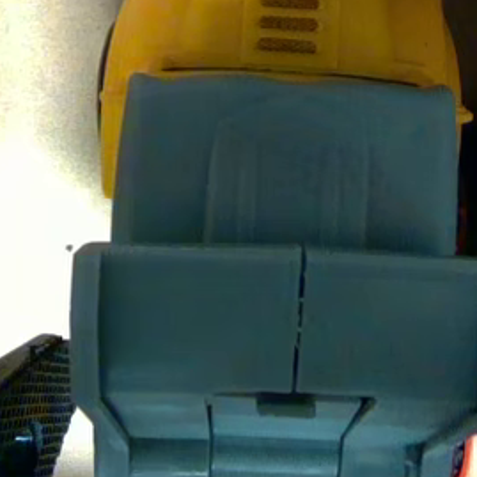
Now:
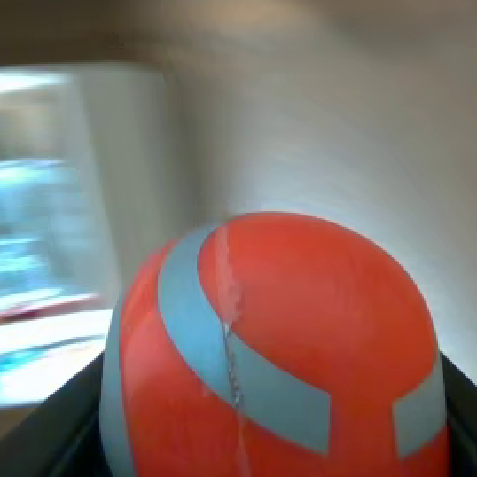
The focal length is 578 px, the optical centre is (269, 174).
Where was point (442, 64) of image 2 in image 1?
out of view
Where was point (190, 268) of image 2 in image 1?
moved
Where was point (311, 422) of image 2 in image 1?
moved
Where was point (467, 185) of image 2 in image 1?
out of view
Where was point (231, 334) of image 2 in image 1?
moved
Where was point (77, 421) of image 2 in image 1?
on the gripper
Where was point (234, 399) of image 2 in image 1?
moved
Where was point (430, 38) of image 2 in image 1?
out of view
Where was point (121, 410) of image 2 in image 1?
on the gripper
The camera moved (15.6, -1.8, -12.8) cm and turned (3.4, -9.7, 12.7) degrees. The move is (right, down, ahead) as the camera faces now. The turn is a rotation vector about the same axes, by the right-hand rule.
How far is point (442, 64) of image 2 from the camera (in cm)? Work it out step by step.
Match in image 1: out of view, so can't triangulate
Estimated depth ~ 22.8 cm
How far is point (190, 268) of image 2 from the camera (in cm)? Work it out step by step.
Match in image 1: it moved, so can't triangulate
Estimated depth ~ 7.4 cm
